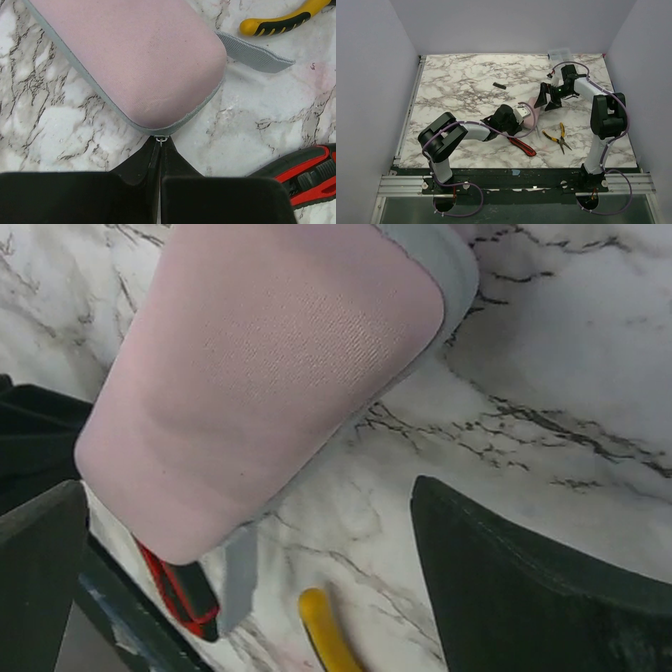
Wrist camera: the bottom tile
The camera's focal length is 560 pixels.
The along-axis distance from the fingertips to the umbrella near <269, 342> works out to 19 mm.
